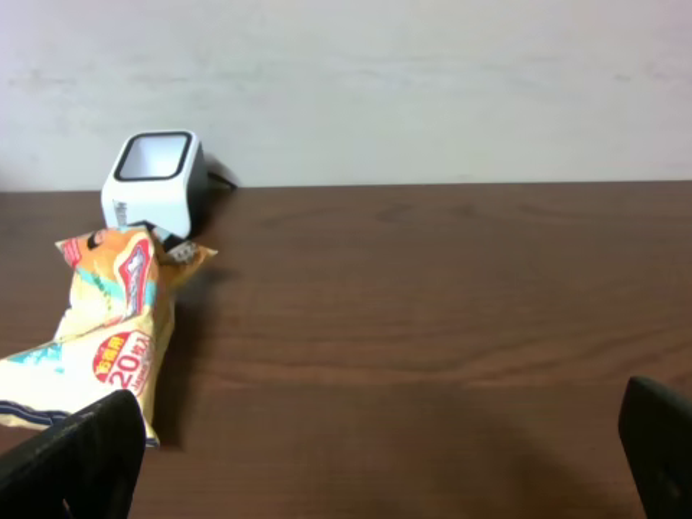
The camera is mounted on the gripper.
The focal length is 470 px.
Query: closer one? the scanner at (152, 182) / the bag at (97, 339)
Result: bag
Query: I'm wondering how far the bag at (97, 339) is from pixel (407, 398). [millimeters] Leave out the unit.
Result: 197
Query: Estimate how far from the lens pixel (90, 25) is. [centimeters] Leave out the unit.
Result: 54.1
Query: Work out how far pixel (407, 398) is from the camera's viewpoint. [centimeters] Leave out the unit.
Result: 31.1
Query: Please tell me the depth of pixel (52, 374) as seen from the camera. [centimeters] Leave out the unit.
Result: 27.4
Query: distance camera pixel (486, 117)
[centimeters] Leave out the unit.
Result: 56.8
